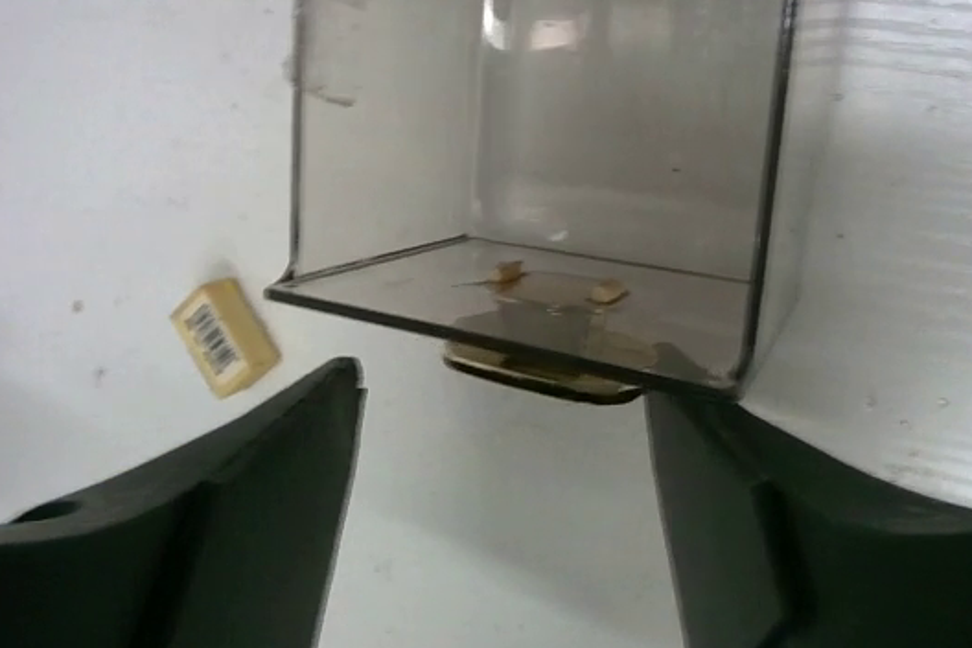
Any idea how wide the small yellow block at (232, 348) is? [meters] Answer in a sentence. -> A gripper closing on the small yellow block at (232, 348) needs an opening of about 0.024 meters.
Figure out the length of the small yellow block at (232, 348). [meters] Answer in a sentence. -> The real-world length of the small yellow block at (232, 348) comes to approximately 0.034 meters.
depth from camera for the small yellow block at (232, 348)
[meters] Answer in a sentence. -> The camera is separated from the small yellow block at (232, 348) by 0.227 meters.
